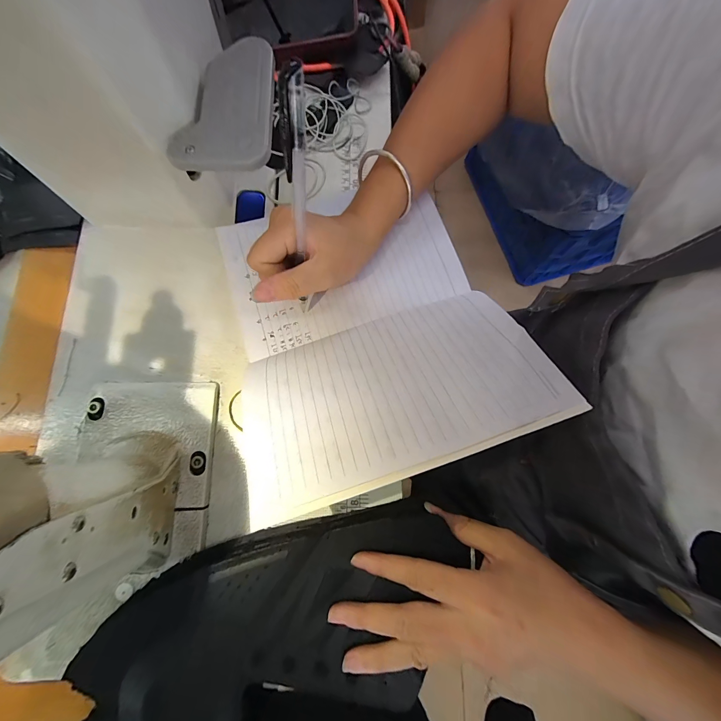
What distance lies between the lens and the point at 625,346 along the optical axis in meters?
0.196

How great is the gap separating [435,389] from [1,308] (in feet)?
1.386

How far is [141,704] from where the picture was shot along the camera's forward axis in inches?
7.42

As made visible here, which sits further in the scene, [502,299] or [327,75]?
[502,299]

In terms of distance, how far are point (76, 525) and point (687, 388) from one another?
1.051 feet

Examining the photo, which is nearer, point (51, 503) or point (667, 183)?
point (51, 503)

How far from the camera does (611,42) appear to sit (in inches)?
6.99

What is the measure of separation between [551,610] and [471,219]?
1.171m

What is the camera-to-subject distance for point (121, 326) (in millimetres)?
274

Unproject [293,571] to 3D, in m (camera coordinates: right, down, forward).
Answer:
(-0.046, 0.145, 0.212)

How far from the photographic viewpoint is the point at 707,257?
153 mm

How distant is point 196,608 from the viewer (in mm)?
202

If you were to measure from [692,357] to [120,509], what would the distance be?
0.328 meters

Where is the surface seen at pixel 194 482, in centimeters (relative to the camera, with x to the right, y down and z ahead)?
(-13.3, 9.7, 24.5)

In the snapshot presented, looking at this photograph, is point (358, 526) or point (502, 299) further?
point (502, 299)

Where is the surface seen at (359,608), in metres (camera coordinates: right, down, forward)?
(0.000, 0.159, 0.197)

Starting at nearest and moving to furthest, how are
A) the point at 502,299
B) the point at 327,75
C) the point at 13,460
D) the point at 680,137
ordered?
the point at 13,460 → the point at 680,137 → the point at 327,75 → the point at 502,299

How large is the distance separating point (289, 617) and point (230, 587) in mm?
44

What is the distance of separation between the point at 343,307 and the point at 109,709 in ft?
1.046

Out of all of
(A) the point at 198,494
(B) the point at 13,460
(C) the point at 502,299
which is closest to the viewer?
(B) the point at 13,460

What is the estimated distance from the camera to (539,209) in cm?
77.1

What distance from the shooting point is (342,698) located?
19.1 centimetres

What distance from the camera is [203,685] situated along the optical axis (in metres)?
0.196
